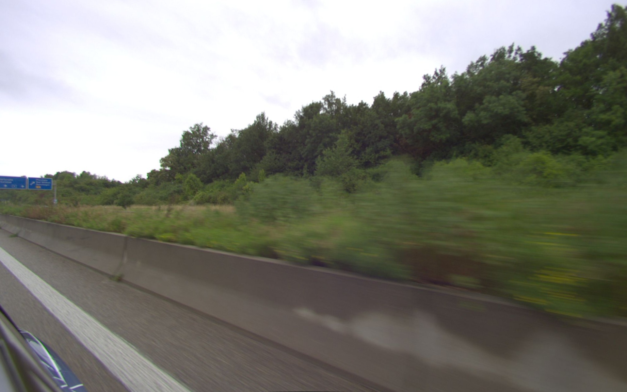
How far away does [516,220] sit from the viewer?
2.08m

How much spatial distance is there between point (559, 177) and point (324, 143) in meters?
31.9

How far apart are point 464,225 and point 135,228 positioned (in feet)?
23.0

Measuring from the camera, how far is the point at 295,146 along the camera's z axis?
2251 inches

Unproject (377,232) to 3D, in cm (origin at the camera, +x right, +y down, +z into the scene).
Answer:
(76, 40, 361)

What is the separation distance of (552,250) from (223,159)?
73.1 m

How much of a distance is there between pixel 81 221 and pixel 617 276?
11375 mm

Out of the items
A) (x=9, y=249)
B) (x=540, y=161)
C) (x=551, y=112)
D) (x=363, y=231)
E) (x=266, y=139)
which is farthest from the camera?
(x=266, y=139)

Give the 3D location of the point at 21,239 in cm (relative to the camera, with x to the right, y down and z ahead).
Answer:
(-1150, 175, 1303)

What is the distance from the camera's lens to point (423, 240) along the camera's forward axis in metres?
2.59

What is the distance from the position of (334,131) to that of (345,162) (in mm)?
11913

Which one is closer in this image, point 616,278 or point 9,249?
point 616,278

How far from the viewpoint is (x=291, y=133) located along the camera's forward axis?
189 feet

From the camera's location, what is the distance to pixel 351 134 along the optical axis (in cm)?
4808

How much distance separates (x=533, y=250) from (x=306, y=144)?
163 ft

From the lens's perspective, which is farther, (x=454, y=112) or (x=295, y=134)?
(x=295, y=134)

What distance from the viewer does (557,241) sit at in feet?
6.66

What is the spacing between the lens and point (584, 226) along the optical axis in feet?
6.74

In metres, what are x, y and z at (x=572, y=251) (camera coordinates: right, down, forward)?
(1.58, 0.33, 1.96)

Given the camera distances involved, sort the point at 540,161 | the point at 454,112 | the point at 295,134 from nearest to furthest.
the point at 454,112 → the point at 540,161 → the point at 295,134

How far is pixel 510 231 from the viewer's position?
213cm

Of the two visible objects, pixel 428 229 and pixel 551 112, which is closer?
pixel 428 229

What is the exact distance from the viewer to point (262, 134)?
6782 centimetres
